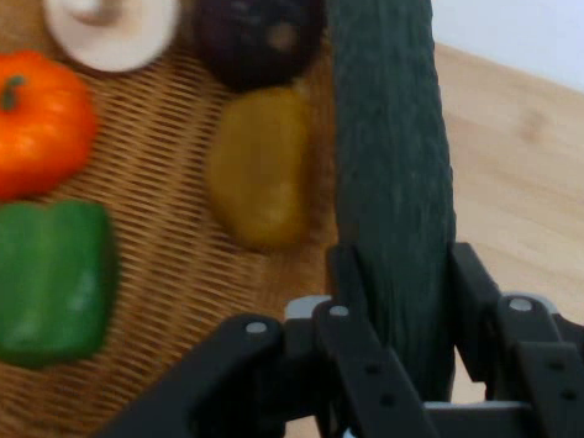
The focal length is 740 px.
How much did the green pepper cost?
Can't tell from the photo.
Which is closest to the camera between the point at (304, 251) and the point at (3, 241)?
point at (3, 241)
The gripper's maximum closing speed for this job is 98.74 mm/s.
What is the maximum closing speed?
98.74 mm/s
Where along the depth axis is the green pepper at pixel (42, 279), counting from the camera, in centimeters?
35.2
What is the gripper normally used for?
It is used for grasping and holding objects.
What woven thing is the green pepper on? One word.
Basket
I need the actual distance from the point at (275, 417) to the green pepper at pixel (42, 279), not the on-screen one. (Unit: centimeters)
23.4
